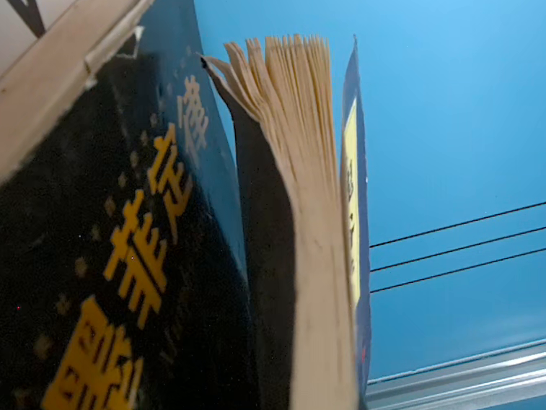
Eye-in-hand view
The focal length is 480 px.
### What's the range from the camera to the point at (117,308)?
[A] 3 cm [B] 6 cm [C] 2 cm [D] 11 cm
[D] 11 cm

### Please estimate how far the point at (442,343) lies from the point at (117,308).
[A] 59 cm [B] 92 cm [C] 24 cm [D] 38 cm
[A] 59 cm

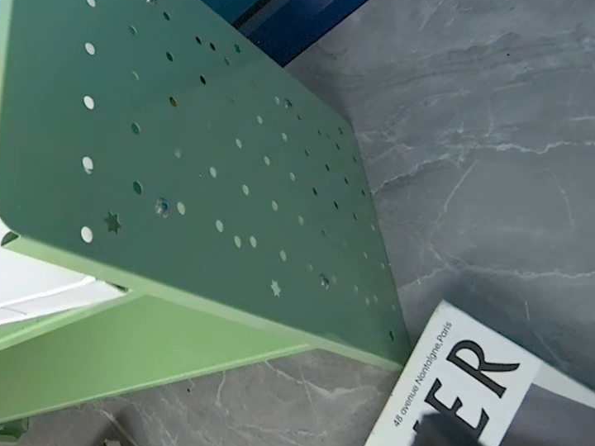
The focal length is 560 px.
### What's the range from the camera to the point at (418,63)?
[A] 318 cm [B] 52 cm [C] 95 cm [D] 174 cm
[B] 52 cm

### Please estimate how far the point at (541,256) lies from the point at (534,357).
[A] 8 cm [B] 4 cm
[A] 8 cm

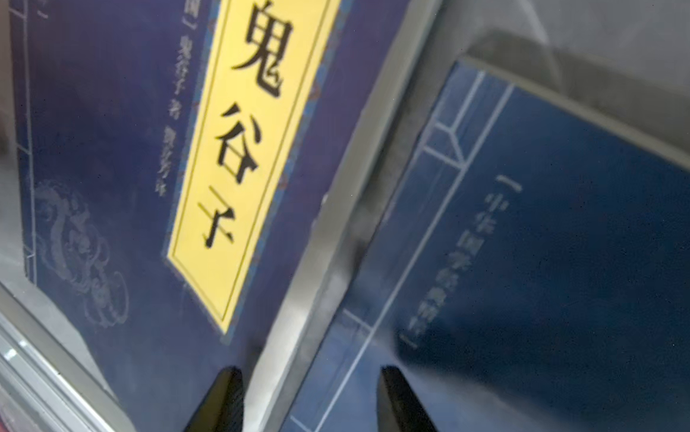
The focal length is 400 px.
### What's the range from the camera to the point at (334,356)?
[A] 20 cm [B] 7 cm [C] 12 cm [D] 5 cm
[C] 12 cm

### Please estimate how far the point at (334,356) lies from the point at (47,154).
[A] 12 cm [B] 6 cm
[A] 12 cm

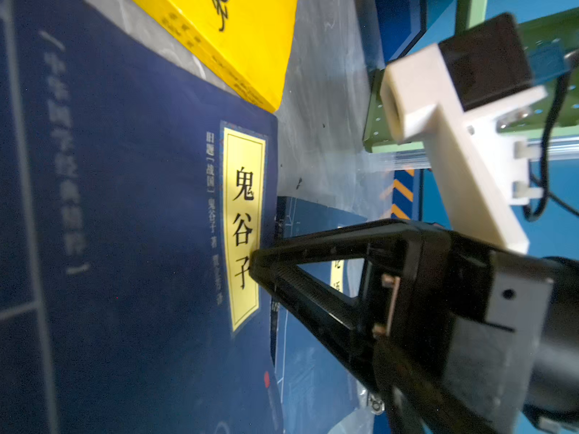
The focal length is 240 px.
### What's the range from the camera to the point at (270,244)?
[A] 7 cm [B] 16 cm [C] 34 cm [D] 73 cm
[B] 16 cm

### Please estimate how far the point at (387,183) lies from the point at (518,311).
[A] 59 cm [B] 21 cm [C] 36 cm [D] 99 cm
[A] 59 cm

